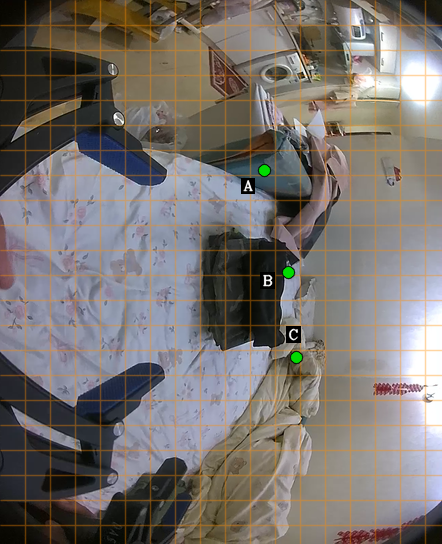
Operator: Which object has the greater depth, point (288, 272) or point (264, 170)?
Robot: point (288, 272)
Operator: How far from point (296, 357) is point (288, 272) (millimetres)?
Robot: roughly 508 millimeters
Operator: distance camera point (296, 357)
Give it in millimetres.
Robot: roughly 1032 millimeters
